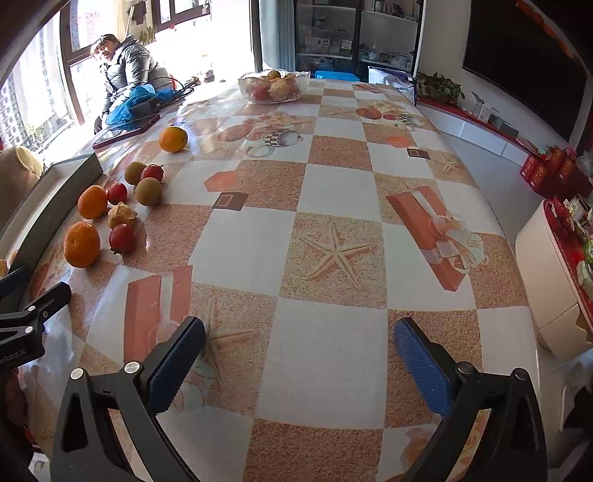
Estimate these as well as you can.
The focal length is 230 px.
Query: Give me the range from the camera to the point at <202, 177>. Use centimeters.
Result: about 19.0 cm
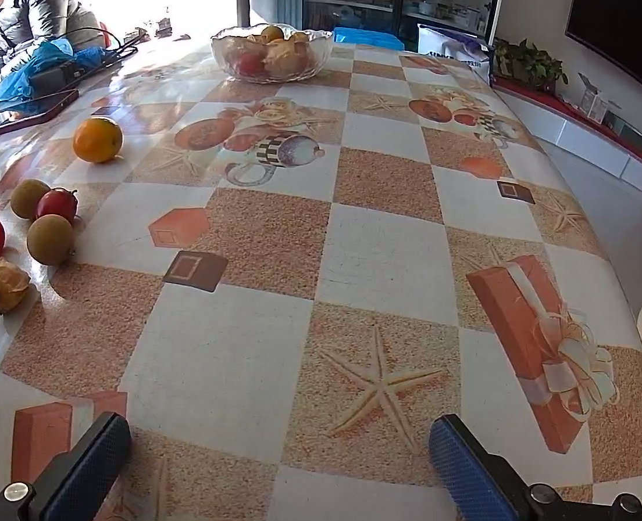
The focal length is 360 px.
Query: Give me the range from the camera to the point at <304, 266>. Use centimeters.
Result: about 15.5 cm
